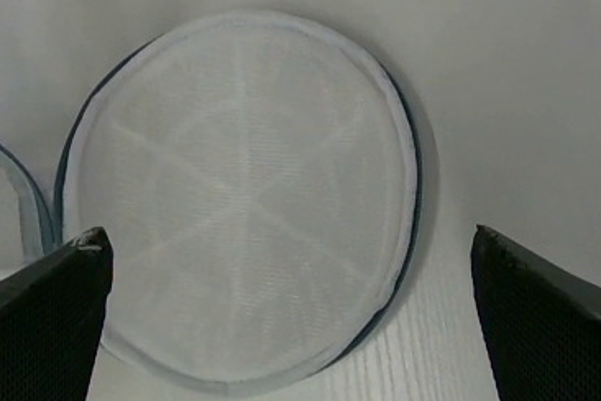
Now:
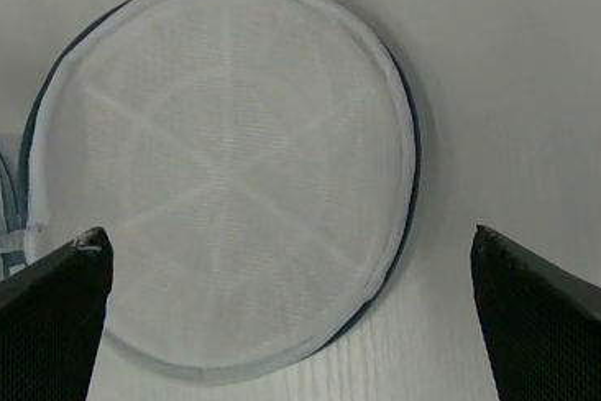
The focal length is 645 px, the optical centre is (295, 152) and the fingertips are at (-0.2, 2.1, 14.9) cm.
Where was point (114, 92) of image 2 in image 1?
[138, 127]
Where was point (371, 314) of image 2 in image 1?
[385, 324]
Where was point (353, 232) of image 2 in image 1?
[363, 245]
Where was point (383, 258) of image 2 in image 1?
[392, 269]
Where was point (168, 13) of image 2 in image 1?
[185, 52]
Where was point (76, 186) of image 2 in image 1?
[106, 215]
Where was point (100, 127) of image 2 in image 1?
[127, 160]
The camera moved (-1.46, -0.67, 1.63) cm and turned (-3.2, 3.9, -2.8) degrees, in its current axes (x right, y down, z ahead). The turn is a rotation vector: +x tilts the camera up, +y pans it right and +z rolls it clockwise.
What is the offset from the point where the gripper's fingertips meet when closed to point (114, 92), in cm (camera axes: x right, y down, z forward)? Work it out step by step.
Match in image 1: (138, 127)
Lens distortion: small
Without the rotation = (138, 127) rotated by (3.2, -3.9, 2.8) degrees = (92, 81)
Parallax in x = 92 - 114 = -22 px
Pixels from centre = 92 - 295 = -203 px
Depth = (focal length × move right - pixels from centre × move ahead) / parallax = (645 × (-1.46) - (-203) × 1.63) / (-22) = (-941.7 - (-330.89)) / (-22) = -610.81 / (-22) = 27.8 cm
Right of the camera = (x - centre x) × depth / focal length = (114 - 295) × 27.8 / 645 = -7.8 cm
Down from the camera = (y - centre y) × depth / focal length = (92 - 152) × 27.8 / 645 = -2.6 cm
From the fingertips = (right, down, depth) - fingertips = (-7.8, -2.6, 27.8) - (-0.2, 2.1, 14.9) = (-7.6, -4.7, 12.9) cm
Is that point where the fingertips would close? no
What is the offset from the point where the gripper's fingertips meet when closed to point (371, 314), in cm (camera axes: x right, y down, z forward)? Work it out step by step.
Match in image 1: (385, 324)
Lens distortion: small
Without the rotation = (385, 324) rotated by (3.2, -3.9, 2.8) degrees = (332, 288)
Parallax in x = 332 - 371 = -39 px
Pixels from centre = 332 - 295 = 37 px
Depth = (focal length × move right - pixels from centre × move ahead) / parallax = (645 × (-1.46) - 37 × 1.63) / (-39) = (-941.7 - 60.31) / (-39) = -1002.01 / (-39) = 25.7 cm
Right of the camera = (x - centre x) × depth / focal length = (371 - 295) × 25.7 / 645 = 3.0 cm
Down from the camera = (y - centre y) × depth / focal length = (314 - 152) × 25.7 / 645 = 6.5 cm
From the fingertips = (right, down, depth) - fingertips = (3.0, 6.5, 25.7) - (-0.2, 2.1, 14.9) = (3.2, 4.4, 10.8) cm
Is that point where the fingertips would close? no
